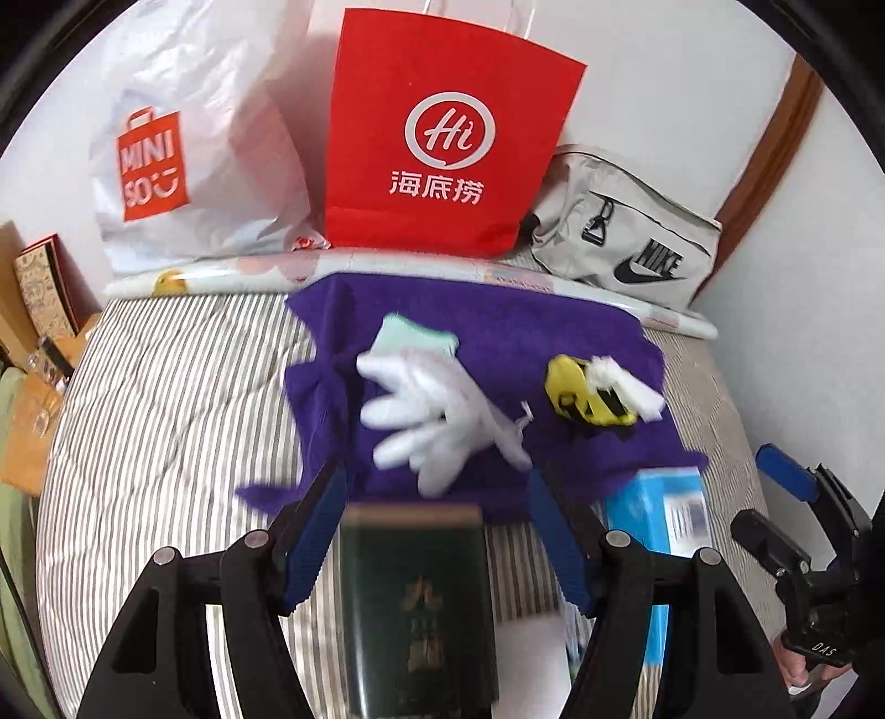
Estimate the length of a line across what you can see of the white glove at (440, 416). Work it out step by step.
Physical size ≈ 8.8 cm
Endpoints: (420, 349), (458, 474)
Apparent size = √((458 - 420)² + (474 - 349)²) = 131 px
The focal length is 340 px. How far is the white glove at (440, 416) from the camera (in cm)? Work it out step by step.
Depth = focal length × physical size / apparent size = 340 × 8.8 / 131 = 22.8 cm
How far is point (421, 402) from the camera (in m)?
0.219
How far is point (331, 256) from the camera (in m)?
0.296
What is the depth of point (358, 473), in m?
0.223
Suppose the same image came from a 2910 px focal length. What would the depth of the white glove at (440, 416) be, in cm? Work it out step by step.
Depth = focal length × physical size / apparent size = 2910 × 8.8 / 131 = 195.5 cm
